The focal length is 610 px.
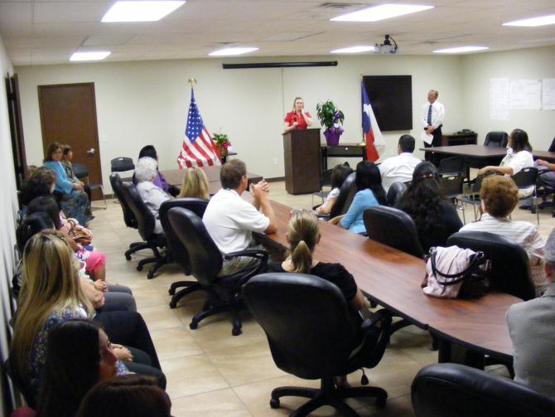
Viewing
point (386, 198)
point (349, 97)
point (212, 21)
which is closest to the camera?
point (386, 198)

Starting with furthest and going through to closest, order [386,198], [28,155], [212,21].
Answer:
[28,155], [212,21], [386,198]

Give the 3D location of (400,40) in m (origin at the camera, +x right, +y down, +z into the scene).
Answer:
(1.82, -2.48, 8.98)

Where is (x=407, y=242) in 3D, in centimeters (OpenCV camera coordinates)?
(79, 21, 369)

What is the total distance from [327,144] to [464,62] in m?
4.65

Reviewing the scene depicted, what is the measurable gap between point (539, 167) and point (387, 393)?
5.92m

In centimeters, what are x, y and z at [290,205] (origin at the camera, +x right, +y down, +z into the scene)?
(20, -5, 929)

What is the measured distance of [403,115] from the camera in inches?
511

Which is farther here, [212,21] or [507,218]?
[212,21]

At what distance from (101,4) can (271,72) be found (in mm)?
7325

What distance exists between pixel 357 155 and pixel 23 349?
910 cm

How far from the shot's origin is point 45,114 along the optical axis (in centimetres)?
1034

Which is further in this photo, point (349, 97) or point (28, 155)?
point (349, 97)

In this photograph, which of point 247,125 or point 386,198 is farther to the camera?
point 247,125

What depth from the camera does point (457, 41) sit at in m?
9.66

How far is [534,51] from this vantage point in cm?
1199

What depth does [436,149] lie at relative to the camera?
33.4 feet

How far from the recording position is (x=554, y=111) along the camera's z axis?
11695mm

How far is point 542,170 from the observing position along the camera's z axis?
8.07 meters

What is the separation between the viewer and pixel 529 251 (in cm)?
324

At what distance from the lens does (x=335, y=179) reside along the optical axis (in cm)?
543

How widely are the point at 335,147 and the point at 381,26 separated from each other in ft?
13.2

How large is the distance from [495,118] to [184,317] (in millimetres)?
10190
